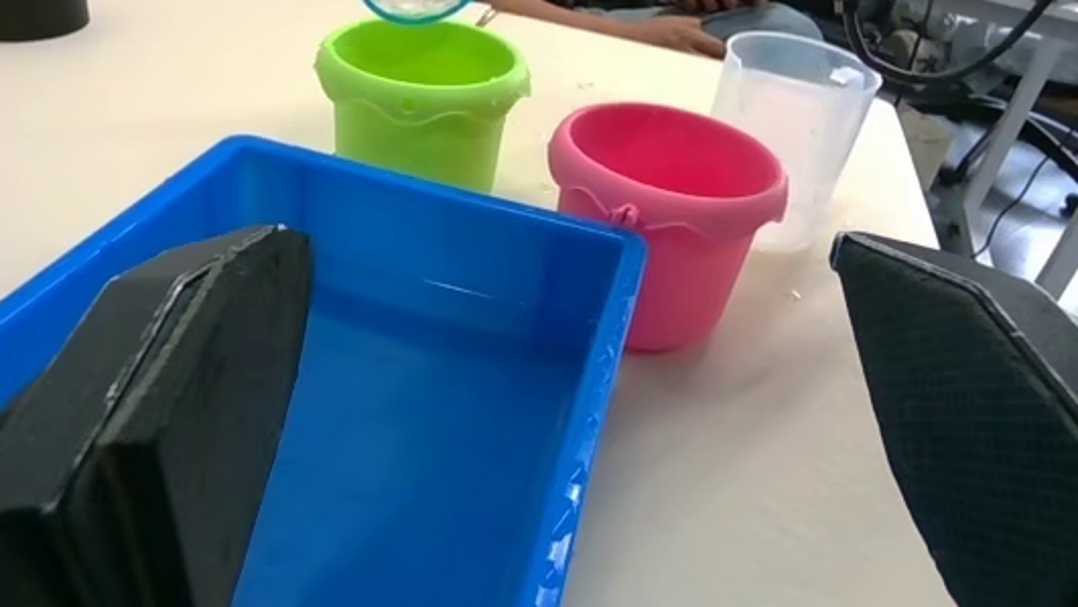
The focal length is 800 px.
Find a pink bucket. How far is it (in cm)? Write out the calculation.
Position in the image: (668, 173)
Opposite edges: (628, 104), (727, 302)
Span in the image = √((727 - 628)² + (302 - 104)²) = 221 px
Real span ≈ 11.1 cm
Distance = focal length · real span / span in the image = 800 · 11.1 / 221 = 40.2 cm
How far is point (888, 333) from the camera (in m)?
0.087
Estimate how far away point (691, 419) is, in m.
0.343
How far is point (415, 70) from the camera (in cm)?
46.0
